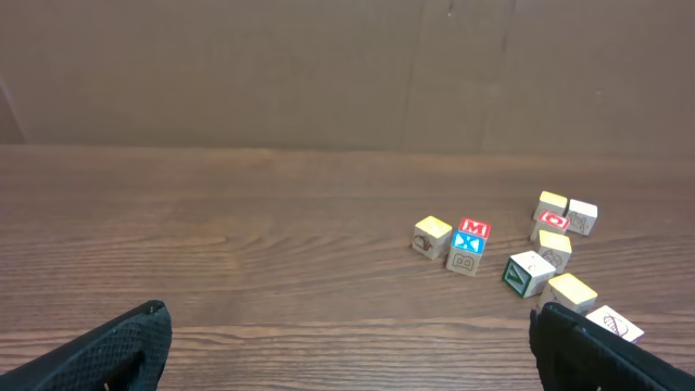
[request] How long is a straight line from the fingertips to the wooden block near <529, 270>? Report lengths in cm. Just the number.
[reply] 28.8
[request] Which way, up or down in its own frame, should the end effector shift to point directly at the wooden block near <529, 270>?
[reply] down
